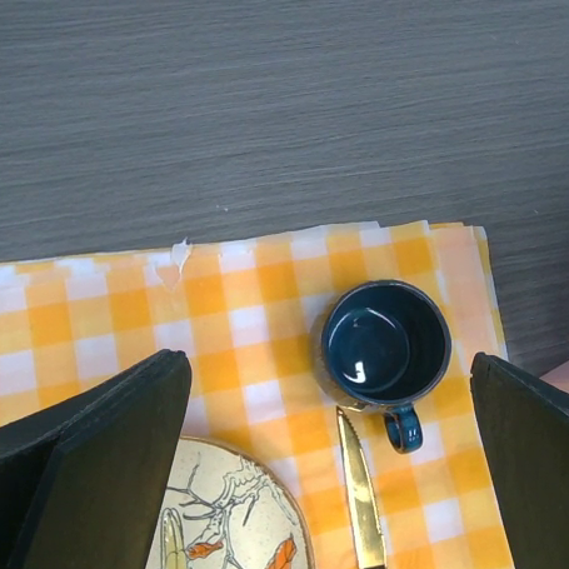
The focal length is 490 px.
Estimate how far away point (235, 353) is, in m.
0.329
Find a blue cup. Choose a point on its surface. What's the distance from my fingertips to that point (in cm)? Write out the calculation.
Where the fingertips would meet: pixel (328, 363), depth ≈ 14.9 cm
Blue cup: pixel (384, 334), depth ≈ 34.2 cm
Forward = object depth - fingertip depth = 34.2 - 14.9 = 19.3 cm
Right of the fingertips ≈ 3.4 cm
Down from the fingertips ≈ 0.4 cm
Distance = sqrt(forward^2 + right^2 + down^2) = sqrt(19.3^2 + 3.4^2 + 0.4^2) = 19.6 cm
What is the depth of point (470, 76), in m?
0.403
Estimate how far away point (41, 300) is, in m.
0.318
